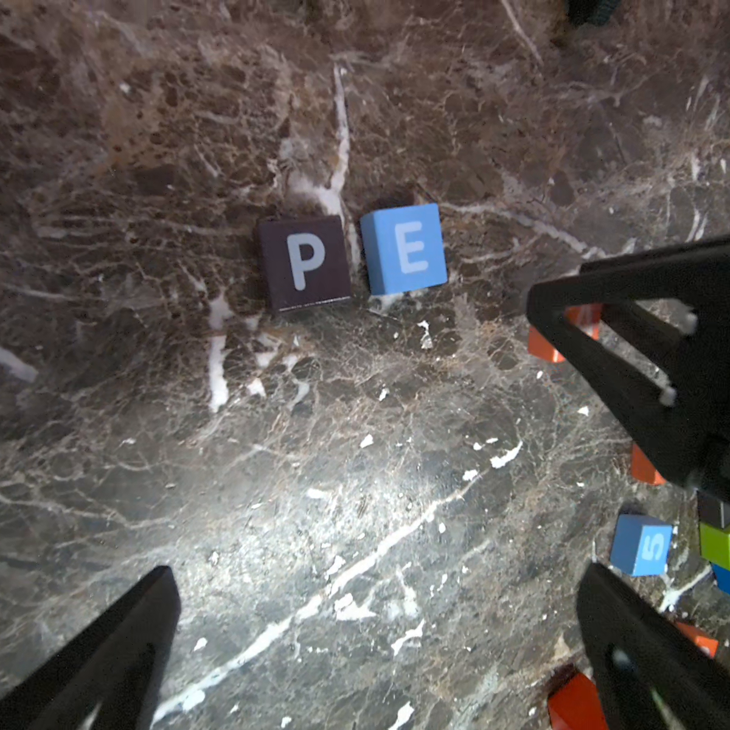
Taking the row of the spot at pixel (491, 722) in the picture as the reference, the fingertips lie above it.
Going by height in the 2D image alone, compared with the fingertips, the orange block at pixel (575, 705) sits lower.
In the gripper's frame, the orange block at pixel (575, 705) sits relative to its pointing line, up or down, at 181 mm down.
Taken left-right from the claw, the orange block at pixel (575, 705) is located 112 mm to the right.
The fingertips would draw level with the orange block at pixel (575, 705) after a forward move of 60 mm.
